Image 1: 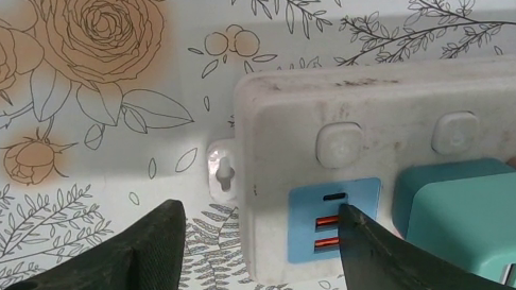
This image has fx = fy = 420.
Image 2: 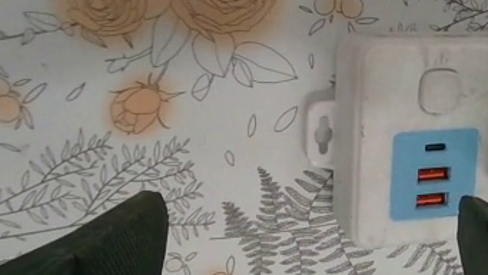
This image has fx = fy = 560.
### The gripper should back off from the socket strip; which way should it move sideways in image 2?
left

